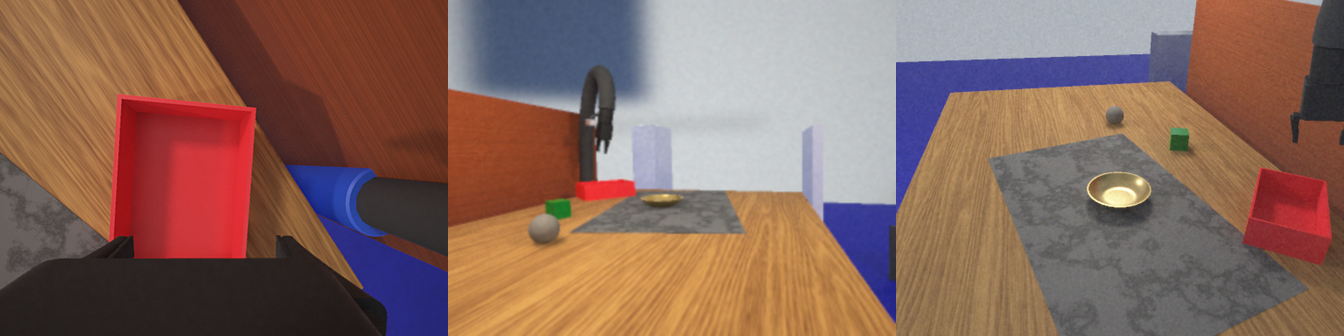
The real-world distance between pixel (110,113) and the bin at pixel (182,177) is approximately one hundred eleven millimetres.
In the real scene, pixel (70,134) and pixel (64,227) are separated by one hundred seven millimetres, point to point.
Relative to the camera, pixel (24,253) sits at a depth of two hundred fifty-seven millimetres.
